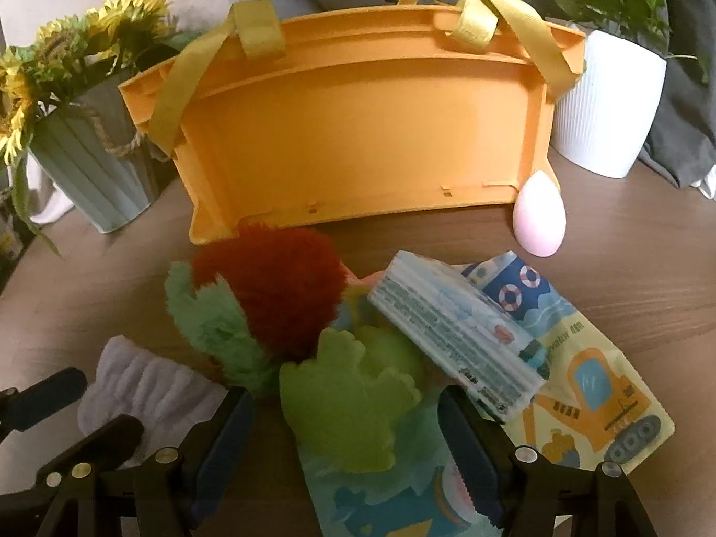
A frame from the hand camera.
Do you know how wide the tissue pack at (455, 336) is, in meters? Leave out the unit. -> 0.029
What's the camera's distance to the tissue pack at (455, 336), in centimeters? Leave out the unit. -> 10.3
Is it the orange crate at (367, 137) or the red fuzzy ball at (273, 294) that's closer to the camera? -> red fuzzy ball
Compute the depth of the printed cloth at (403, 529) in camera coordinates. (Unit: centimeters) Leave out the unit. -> 10.1
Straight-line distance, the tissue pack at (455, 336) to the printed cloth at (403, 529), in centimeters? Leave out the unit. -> 7.8
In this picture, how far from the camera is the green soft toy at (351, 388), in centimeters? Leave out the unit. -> 10.9
